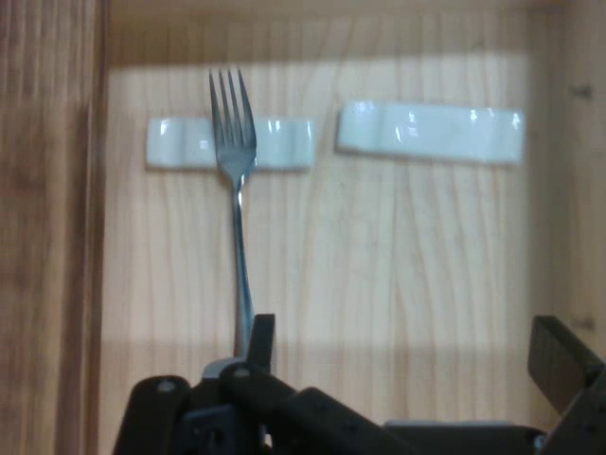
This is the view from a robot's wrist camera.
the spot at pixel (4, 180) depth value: 28.2 cm
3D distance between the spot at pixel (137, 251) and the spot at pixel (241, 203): 7.8 cm
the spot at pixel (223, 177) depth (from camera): 38.3 cm
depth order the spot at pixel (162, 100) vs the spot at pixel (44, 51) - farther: the spot at pixel (162, 100)
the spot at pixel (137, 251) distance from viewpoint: 38.8 cm
